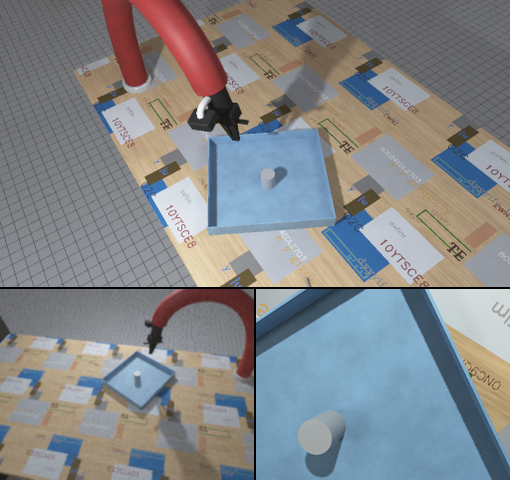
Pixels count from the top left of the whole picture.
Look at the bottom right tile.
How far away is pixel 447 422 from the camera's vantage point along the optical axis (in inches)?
10.21

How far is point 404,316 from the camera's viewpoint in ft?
0.841

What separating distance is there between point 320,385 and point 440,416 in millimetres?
131

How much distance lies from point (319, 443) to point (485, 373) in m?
0.173

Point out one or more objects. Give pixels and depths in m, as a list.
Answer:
- cylinder (321, 432): 0.234 m
- tray (383, 399): 0.267 m

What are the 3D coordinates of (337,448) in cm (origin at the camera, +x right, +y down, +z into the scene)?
(-5.2, 7.3, 28.1)

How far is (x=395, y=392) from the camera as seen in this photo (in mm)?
264

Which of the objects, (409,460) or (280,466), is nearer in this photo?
(409,460)

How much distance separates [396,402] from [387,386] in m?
0.019

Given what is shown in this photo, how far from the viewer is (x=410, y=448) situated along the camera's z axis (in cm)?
26.8

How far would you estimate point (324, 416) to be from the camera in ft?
0.816

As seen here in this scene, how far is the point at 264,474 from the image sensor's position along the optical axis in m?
0.300

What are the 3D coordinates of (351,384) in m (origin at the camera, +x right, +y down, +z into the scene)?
(-0.033, 0.000, 0.271)

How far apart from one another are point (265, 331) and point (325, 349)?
73mm

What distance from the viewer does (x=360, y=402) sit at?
27.1 centimetres

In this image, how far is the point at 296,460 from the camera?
0.291 metres
